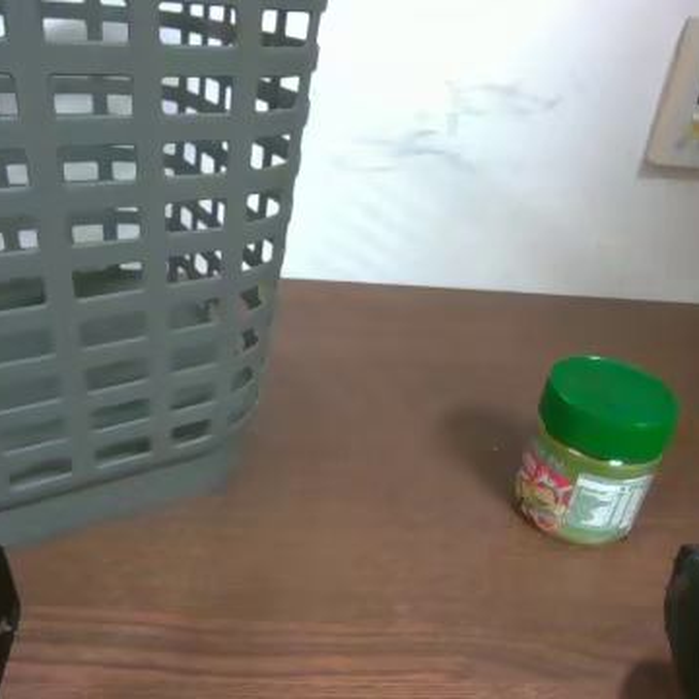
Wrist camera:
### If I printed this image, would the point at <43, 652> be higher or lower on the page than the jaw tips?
lower

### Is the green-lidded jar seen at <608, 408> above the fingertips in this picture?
yes

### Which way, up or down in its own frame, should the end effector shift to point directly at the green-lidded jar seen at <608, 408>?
down

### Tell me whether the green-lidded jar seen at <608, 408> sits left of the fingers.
no

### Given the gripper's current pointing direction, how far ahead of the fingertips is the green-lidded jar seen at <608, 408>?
19.9 cm

